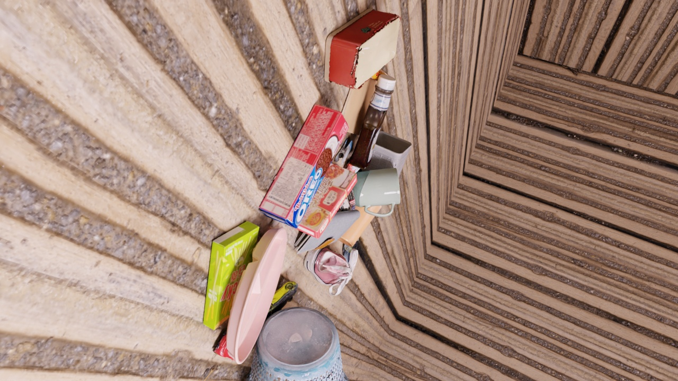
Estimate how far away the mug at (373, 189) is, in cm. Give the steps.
Edge pixels: (377, 169), (377, 217)
Actual size: about 11.0 cm
Size in the image = 217 - 169 = 48 px
Focal length: about 490 px
Depth = focal length * actual size / size in the image = 490 * 11.0 / 48 = 112.3 cm
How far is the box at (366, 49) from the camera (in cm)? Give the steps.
Edge pixels: (361, 14), (360, 86)
Actual size: about 12.5 cm
Size in the image = sqrt((361 - 360)^2 + (86 - 14)^2) = 72 px
Depth = focal length * actual size / size in the image = 490 * 12.5 / 72 = 85.1 cm
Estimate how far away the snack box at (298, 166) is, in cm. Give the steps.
Edge pixels: (335, 110), (276, 220)
Actual size: about 20.9 cm
Size in the image = sqrt((335 - 276)^2 + (220 - 110)^2) = 125 px
Depth = focal length * actual size / size in the image = 490 * 20.9 / 125 = 81.9 cm
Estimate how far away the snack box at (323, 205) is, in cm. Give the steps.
Edge pixels: (346, 168), (310, 235)
Actual size: about 14.2 cm
Size in the image = sqrt((346 - 310)^2 + (235 - 168)^2) = 76 px
Depth = focal length * actual size / size in the image = 490 * 14.2 / 76 = 91.6 cm
